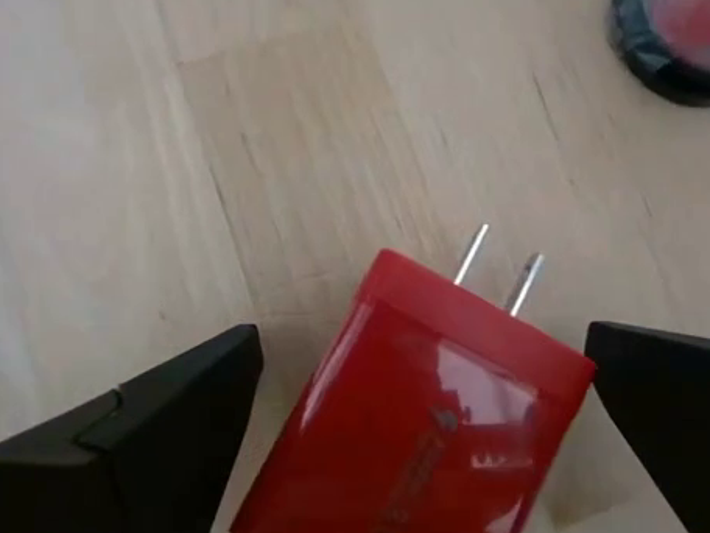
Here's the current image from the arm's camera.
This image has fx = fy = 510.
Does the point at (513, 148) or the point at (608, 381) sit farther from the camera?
point at (513, 148)

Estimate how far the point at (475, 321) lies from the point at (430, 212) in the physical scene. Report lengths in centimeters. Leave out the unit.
4.0

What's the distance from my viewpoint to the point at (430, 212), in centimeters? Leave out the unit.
11.9

